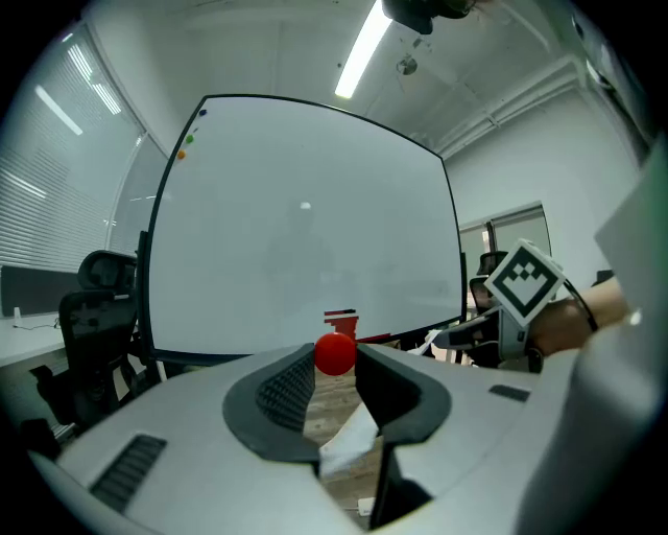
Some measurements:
When you look at this photo, can you tell me which of the two, the small red ball magnet at pixel <336, 352> or the spot at <309, 186>, is positioned farther away from the camera that took it? -> The spot at <309, 186>
closer to camera: the spot at <291, 161> or the spot at <476, 238>? -> The spot at <291, 161>
Straight-line distance, the small red ball magnet at pixel <336, 352> to the spot at <476, 238>? Round it. Say it as you would aloud. -> Two hundred seventy-six centimetres
Quick one: depth of the spot at <209, 222>? Round it. Say it as you would aloud. -> Thirty-three centimetres
what depth is the spot at <355, 293> at
Round it. Say it as you would aloud. -> Forty-five centimetres
Not the pixel distance, the real one: how far is the spot at <309, 186> from the spot at <262, 137>? Round it. Say it as you would aloud. -> Twenty-four centimetres
